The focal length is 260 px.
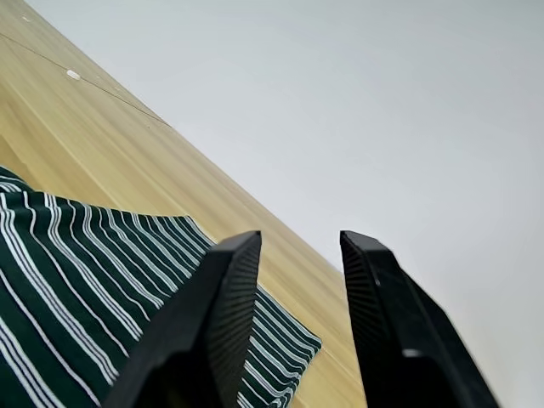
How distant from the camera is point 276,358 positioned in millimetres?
291

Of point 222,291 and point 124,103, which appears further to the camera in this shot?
point 124,103

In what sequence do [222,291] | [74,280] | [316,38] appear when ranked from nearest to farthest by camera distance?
[222,291] → [74,280] → [316,38]

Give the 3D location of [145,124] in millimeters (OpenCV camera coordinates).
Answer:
(-323, -228, 628)

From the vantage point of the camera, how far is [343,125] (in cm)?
64.2

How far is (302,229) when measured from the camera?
27.73 inches

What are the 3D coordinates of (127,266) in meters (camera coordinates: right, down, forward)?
(-0.142, 0.045, 0.242)

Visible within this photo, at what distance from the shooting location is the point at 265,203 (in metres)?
0.719

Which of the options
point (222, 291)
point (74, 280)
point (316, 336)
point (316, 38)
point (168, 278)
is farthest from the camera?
point (316, 38)

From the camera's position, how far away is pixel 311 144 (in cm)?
66.4

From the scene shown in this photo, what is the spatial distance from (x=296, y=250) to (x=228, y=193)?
0.719 ft

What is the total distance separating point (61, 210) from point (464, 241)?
0.737 metres

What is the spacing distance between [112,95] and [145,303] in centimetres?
62.5

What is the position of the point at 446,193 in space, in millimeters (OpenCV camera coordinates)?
(394, -58, 607)

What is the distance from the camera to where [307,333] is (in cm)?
36.7

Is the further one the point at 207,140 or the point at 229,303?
the point at 207,140

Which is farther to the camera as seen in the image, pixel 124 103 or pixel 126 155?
pixel 124 103

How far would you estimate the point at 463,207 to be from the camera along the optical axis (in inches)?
23.66

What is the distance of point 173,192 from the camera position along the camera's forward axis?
436 millimetres

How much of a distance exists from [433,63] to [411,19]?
0.345 ft

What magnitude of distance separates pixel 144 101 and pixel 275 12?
419 mm

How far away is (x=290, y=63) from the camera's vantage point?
0.644m

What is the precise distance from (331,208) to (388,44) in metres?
0.399
